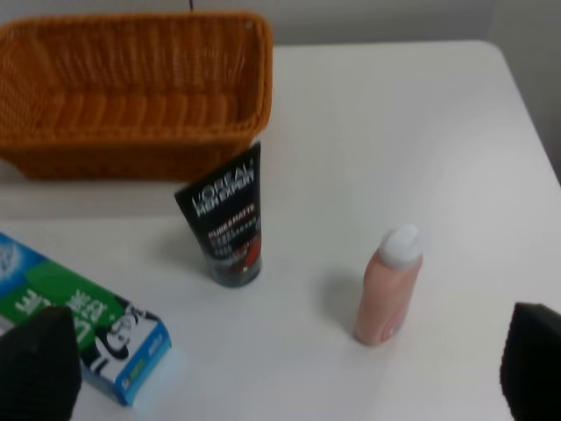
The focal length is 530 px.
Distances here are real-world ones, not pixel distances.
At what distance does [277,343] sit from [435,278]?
154 millimetres

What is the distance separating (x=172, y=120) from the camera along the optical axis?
59.0cm

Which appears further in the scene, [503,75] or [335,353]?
[503,75]

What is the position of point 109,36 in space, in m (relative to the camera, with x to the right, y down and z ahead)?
(-0.184, -0.193, 0.579)

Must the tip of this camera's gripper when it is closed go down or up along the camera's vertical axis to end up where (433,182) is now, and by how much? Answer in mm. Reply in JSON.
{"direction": "up", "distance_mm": 63}

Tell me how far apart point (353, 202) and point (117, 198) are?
0.793 ft

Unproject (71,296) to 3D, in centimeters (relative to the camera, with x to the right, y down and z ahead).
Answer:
(-16.5, 6.5, 42.5)

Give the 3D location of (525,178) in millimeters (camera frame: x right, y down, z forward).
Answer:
(253, -36, 546)

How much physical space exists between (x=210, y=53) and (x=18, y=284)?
0.316 m

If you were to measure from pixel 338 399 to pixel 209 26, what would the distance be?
40.1 centimetres

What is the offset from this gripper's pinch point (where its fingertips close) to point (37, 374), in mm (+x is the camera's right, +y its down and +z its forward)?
(-46, -3, -28)

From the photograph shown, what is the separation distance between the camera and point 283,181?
55.3 centimetres

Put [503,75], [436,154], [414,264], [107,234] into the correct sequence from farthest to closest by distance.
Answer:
[503,75] → [436,154] → [107,234] → [414,264]

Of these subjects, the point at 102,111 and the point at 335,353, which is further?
the point at 102,111

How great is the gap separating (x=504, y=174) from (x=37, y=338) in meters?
0.537

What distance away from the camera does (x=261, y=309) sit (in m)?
0.460

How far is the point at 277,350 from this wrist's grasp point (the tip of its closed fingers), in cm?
32.7

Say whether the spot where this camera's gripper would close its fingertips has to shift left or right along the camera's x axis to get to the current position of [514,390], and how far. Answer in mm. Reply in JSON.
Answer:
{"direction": "right", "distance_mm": 49}

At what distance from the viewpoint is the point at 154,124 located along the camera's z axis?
0.586 m

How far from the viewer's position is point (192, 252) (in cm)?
49.9

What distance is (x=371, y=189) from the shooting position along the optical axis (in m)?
0.543

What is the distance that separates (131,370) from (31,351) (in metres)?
0.327

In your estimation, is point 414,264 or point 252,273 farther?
point 252,273

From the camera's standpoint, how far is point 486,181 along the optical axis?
545mm

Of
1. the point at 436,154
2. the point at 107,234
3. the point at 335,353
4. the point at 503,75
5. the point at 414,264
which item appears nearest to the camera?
the point at 414,264

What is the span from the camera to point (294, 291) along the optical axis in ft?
1.544

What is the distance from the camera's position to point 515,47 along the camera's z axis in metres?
0.756
